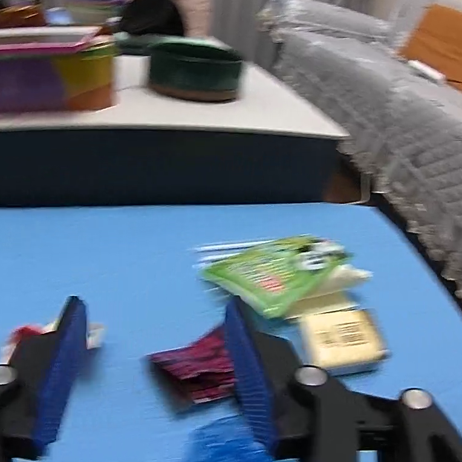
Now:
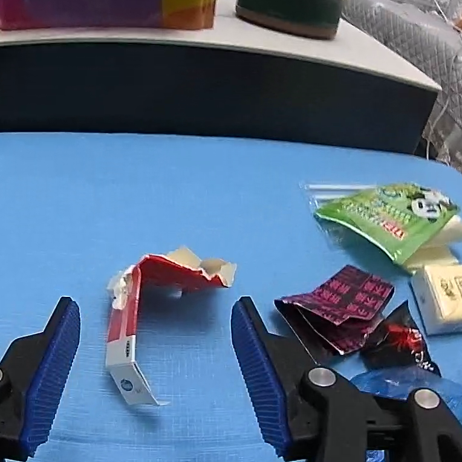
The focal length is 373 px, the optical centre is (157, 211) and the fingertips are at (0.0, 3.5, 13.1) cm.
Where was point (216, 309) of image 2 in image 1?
[96, 365]
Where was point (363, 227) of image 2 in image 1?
[244, 284]
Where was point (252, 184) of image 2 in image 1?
[146, 251]
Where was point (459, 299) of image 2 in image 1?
[340, 345]
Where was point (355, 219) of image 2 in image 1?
[236, 278]
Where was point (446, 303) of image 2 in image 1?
[323, 351]
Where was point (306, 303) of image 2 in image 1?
[173, 359]
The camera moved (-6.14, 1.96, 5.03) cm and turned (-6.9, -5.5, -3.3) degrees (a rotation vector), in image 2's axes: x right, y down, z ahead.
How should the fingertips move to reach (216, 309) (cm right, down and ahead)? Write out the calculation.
In image 1: (96, 365)
Lens distortion: too large to triangulate
Depth by eye ≈ 23.2 cm
Right of the camera ≈ 3.8 cm
Down from the camera ≈ 6.3 cm
Offset = (right, down, depth) - fingertips = (3.8, 6.3, 23.2) - (0.0, 3.5, 13.1) = (3.8, 2.8, 10.1) cm
Is that point where the fingertips would close? no
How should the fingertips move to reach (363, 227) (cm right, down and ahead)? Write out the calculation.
In image 1: (244, 284)
Lens distortion: too large to triangulate
Depth by eye ≈ 26.6 cm
Right of the camera ≈ 16.4 cm
Down from the camera ≈ 1.2 cm
Offset = (right, down, depth) - fingertips = (16.4, 1.2, 26.6) - (0.0, 3.5, 13.1) = (16.4, -2.3, 13.5) cm
Is that point where the fingertips would close? no
